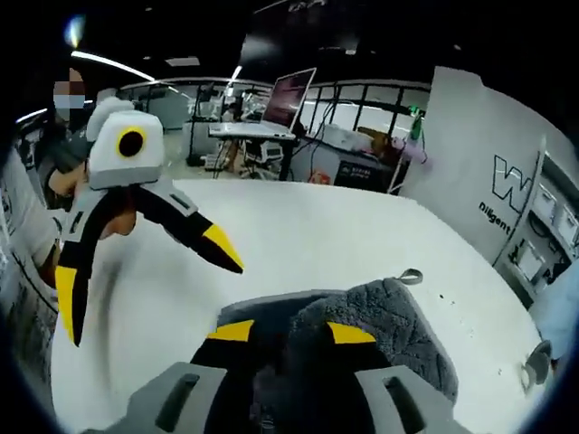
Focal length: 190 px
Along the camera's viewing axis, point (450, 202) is 168 cm out.
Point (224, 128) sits 51 cm from the camera.
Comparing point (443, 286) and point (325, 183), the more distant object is point (325, 183).
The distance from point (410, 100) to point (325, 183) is 248 cm.
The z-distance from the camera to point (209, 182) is 45 cm.
